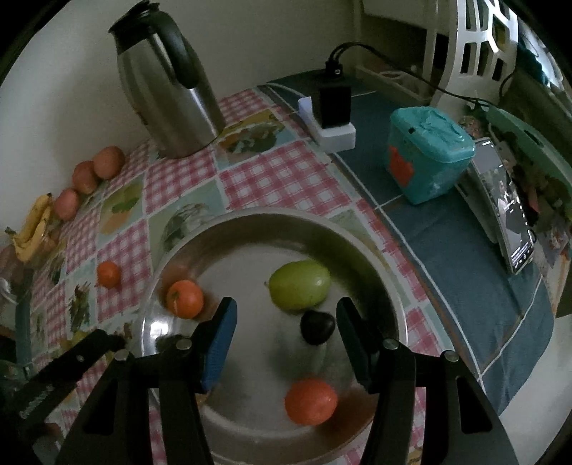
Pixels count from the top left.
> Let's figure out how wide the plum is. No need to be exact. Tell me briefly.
The plum measures 0.03 meters across.
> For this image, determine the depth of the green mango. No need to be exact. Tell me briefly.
The scene depth at the green mango is 0.16 meters.
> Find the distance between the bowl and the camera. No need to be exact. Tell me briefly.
The camera is separated from the bowl by 0.20 meters.
